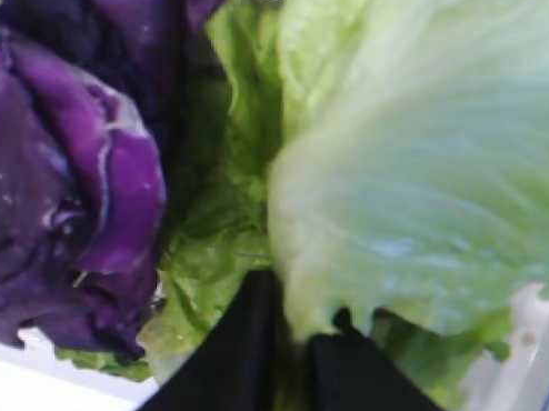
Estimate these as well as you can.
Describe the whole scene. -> Leafy vegetables fill most of the view, with crumpled purple leaves on the left and green leaves in the middle and on the right. A dark, blurry shape, probably part of the gripper, reaches in from the bottom. Patches of a white surface show near the lower corners.
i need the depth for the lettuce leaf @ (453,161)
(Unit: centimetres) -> 8.9 cm.
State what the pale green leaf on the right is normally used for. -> It is normally eaten in salads, sandwiches or burgers.
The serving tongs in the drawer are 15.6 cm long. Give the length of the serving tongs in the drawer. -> 15.6 cm
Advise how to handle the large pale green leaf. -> Grip it gently to avoid tearing.
